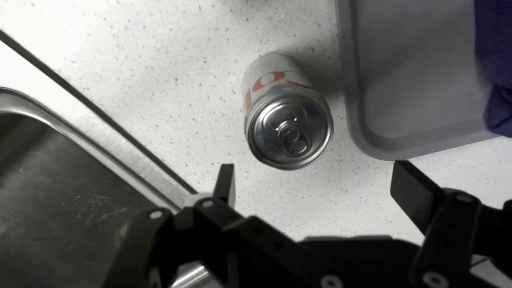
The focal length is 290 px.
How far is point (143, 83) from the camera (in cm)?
26.5
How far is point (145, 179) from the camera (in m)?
0.312
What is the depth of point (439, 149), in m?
0.309
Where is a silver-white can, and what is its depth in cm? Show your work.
Position in the image: (286, 115)
Opposite edges: (247, 140), (313, 87)
Size in the image = √((313 - 247)² + (140 - 87)²) = 85 px
True size ≈ 5.0 cm
Depth = focal length × true size / size in the image = 290 × 5.0 / 85 = 17.1 cm
